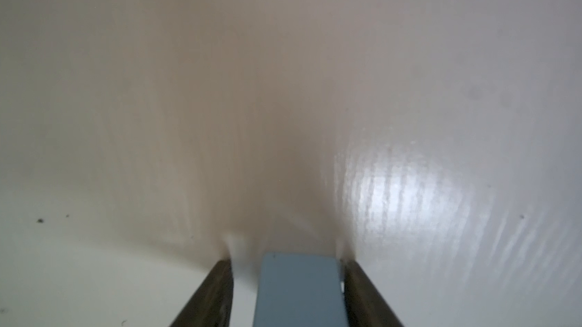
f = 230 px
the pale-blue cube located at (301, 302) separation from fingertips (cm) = 2.0
